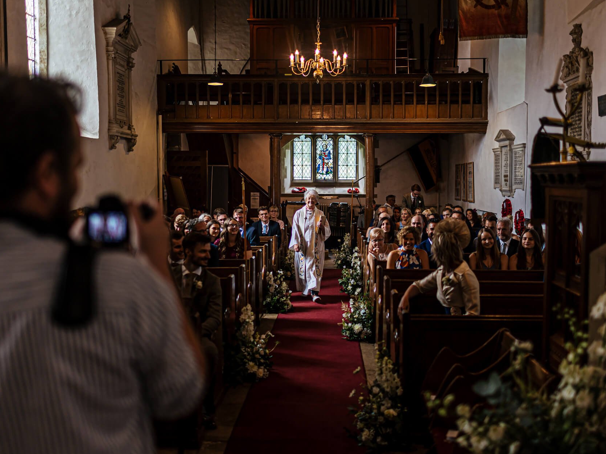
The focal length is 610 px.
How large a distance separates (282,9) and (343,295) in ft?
31.0

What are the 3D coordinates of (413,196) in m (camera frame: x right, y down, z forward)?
(2.62, -0.72, 14.40)

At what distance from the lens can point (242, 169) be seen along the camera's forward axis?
19112 millimetres

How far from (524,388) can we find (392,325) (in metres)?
3.11

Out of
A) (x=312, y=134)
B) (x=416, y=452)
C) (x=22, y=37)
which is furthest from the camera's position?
(x=312, y=134)

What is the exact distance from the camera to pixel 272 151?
530 inches

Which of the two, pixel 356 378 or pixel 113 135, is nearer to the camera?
pixel 356 378

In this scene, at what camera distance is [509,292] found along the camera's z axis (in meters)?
5.49

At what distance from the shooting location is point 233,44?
735 inches

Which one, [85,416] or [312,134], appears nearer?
[85,416]

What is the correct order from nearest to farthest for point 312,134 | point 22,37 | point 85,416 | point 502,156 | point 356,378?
point 85,416, point 356,378, point 22,37, point 502,156, point 312,134

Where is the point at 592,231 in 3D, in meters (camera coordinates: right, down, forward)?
(1.21, 0.02, 2.53)

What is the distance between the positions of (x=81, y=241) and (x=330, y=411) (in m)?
4.13

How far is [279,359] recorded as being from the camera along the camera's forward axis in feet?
20.8

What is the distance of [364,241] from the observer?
9773mm

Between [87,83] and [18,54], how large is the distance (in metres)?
2.57

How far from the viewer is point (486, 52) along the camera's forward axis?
12583 millimetres

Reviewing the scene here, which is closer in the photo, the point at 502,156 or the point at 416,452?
the point at 416,452

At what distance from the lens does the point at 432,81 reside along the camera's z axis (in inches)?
446

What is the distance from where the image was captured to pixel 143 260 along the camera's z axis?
1.15 m

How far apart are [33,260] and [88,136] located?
902 centimetres

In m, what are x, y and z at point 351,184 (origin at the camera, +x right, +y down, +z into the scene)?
(1.55, -1.36, 19.40)

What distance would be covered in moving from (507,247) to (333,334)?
237 cm
